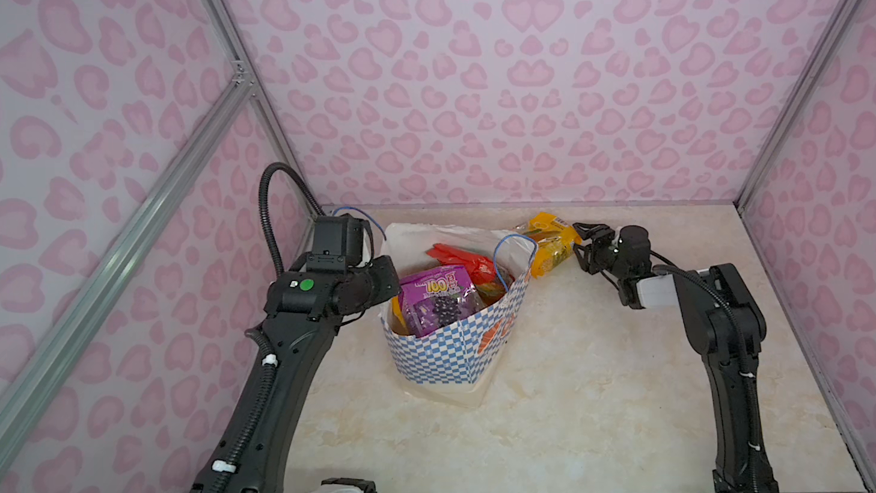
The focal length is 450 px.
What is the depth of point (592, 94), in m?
1.023
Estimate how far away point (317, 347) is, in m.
0.487
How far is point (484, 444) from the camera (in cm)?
83.8
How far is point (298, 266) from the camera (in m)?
0.566
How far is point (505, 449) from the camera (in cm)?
83.4
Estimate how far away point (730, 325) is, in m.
0.633
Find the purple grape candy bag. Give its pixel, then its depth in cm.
(433, 300), 77.9 cm
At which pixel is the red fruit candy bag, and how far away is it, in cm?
(483, 270), 86.2 cm
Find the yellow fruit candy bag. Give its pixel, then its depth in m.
(399, 322), 0.823 m
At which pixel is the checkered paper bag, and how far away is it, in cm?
(462, 362), 75.1 cm
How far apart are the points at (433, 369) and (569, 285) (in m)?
0.438
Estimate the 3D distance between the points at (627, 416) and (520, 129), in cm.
67.7
